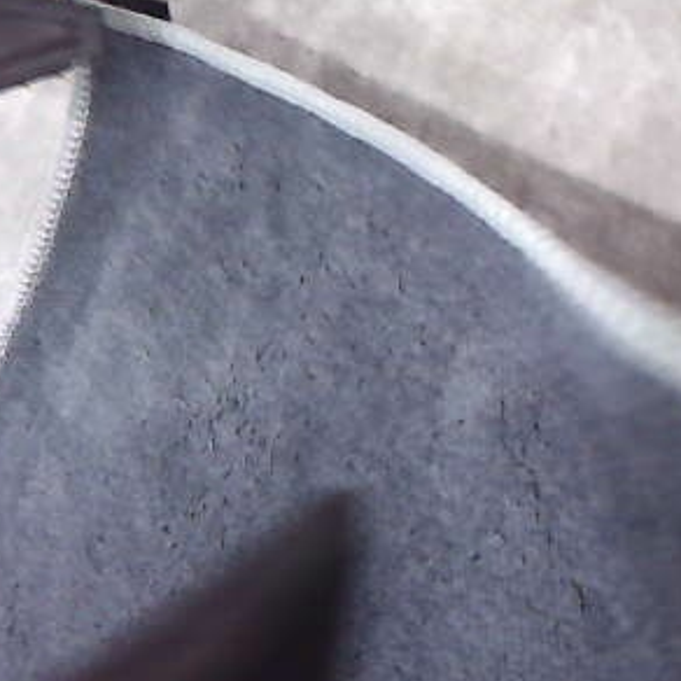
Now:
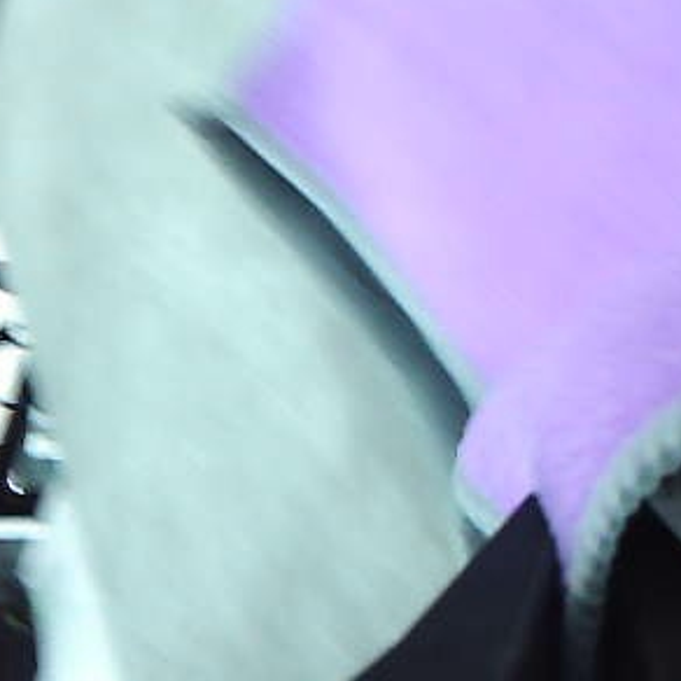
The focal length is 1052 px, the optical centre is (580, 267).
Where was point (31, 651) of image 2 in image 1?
out of view
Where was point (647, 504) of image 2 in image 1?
on the gripper
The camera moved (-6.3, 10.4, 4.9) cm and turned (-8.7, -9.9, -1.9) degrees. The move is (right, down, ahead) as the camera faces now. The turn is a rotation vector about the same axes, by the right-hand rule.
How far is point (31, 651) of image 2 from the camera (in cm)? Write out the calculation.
In image 1: out of view, so can't triangulate
Depth: about 39.5 cm
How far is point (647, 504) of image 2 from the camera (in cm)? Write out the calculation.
In image 1: it moves with the camera, so can't triangulate
Depth: about 11.7 cm
